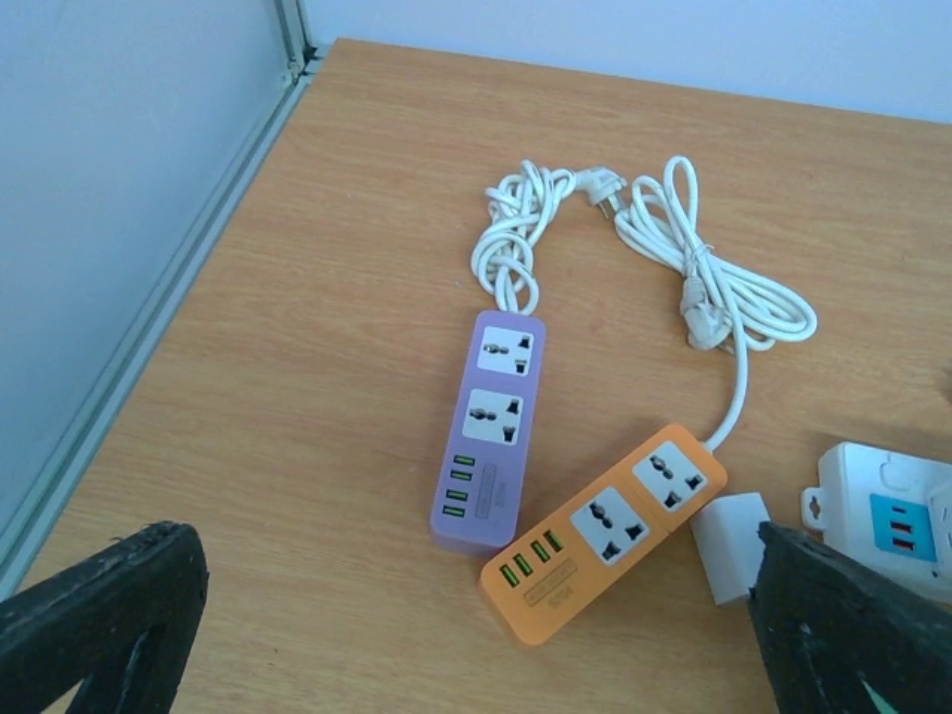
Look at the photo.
Operator: How wide is the orange power strip at (537, 583) where the fingers would close on it (cm)?
Robot: 4.7 cm.
Operator: Give the depth of the orange power strip at (537, 583) relative to the camera. Measure in cm.
Robot: 31.1 cm.
